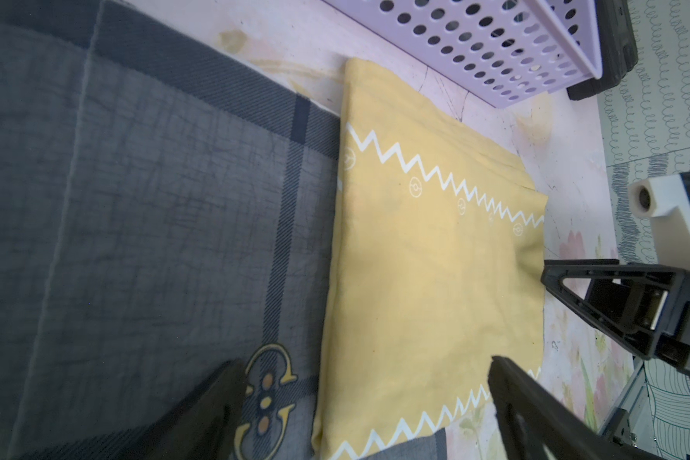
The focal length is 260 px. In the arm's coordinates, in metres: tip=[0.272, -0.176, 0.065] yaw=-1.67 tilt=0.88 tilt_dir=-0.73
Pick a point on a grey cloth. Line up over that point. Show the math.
Grey cloth: pixel (169, 162)
Spot straight below the gripper: (333, 357)
Offset right in the image: about -0.067 m
Offset up in the image: about 0.071 m
Image right, in the arm's axes = (cos(yaw), sin(yaw)) = (cos(-1.67), sin(-1.67)) = (-0.099, -0.995)
Image up, in the arm's axes = (-sin(yaw), cos(yaw)) = (0.995, -0.099)
Move = offset right * image right + offset up * image up = -0.067 * (-0.099, -0.995) + 0.071 * (0.995, -0.099) = (0.077, 0.060) m
New position = tip + move = (0.272, -0.176) + (0.077, 0.060) = (0.349, -0.116) m
Distance to move = sqrt(0.077^2 + 0.060^2) = 0.098 m
Lined up before moving (within 0.02 m)? 0.098 >= 0.02, so no
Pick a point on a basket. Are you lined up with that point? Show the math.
Basket: pixel (512, 49)
Spot straight below the gripper: (333, 357)
Offset right in the image: about 0.118 m
Offset up in the image: about 0.186 m
Image right, in the arm's axes = (cos(yaw), sin(yaw)) = (cos(-1.67), sin(-1.67)) = (-0.099, -0.995)
Image up, in the arm's axes = (-sin(yaw), cos(yaw)) = (0.995, -0.099)
Move = offset right * image right + offset up * image up = 0.118 * (-0.099, -0.995) + 0.186 * (0.995, -0.099) = (0.173, -0.136) m
New position = tip + move = (0.272, -0.176) + (0.173, -0.136) = (0.445, -0.312) m
Distance to move = sqrt(0.173^2 + (-0.136)^2) = 0.220 m
Lined up (within 0.02 m)? 0.220 >= 0.02, so no
